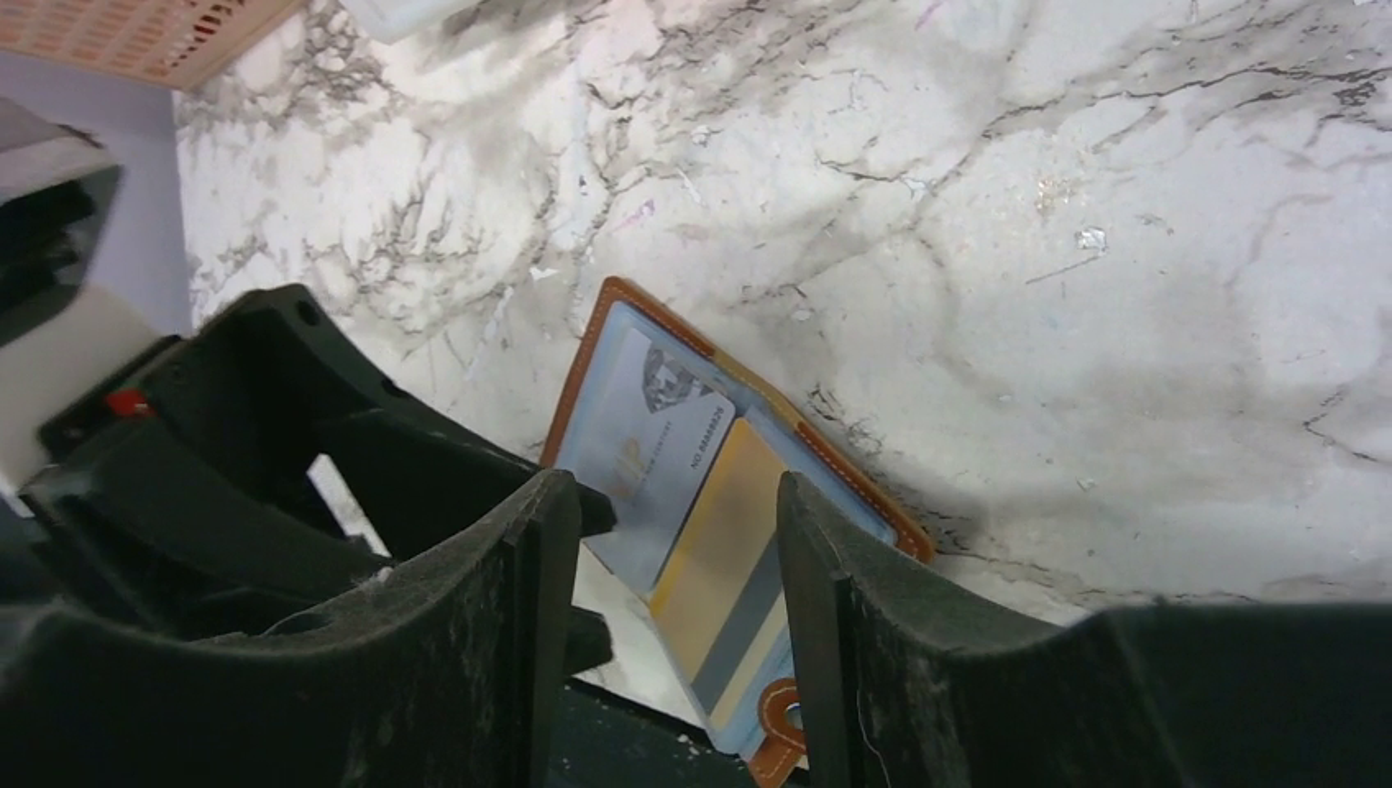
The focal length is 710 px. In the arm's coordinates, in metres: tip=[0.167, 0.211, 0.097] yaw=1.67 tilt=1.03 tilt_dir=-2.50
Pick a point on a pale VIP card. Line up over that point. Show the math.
Pale VIP card: at (654, 426)
Going straight down, the gripper lands at: (869, 450)
Offset right in the image ≈ -0.077 m
Offset up in the image ≈ 0.005 m
Image right, in the arm's axes = (cos(yaw), sin(yaw)) = (cos(1.67), sin(1.67)) = (-0.099, 0.995)
Image up, in the arm's axes = (-sin(yaw), cos(yaw)) = (-0.995, -0.099)
Move = offset right · image right + offset up · image up = -0.077 · (-0.099, 0.995) + 0.005 · (-0.995, -0.099) = (0.003, -0.077) m
New position = tip + move = (0.167, 0.211) + (0.003, -0.077) = (0.170, 0.134) m
Distance to move = √(0.003² + (-0.077)²) = 0.077 m
Already lined up (within 0.02 m)? 0.077 ≥ 0.02, so no
